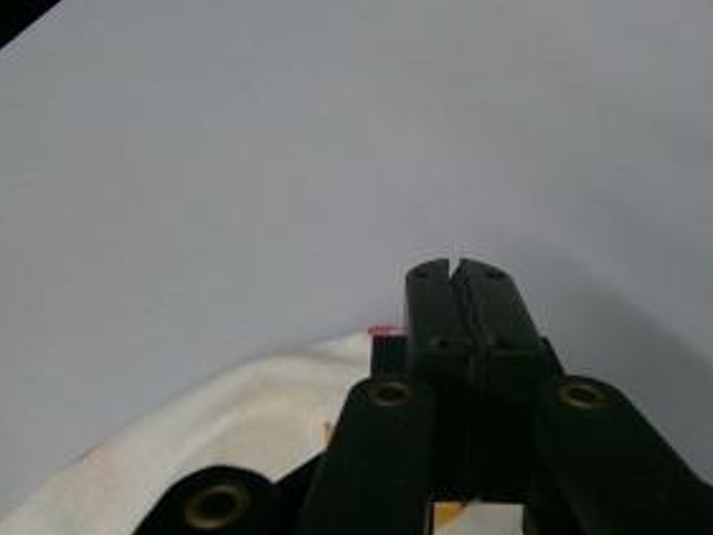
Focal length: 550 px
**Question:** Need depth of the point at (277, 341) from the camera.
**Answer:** 171 mm

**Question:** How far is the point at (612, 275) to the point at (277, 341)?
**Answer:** 99 mm

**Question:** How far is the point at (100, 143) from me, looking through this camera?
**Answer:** 249 mm

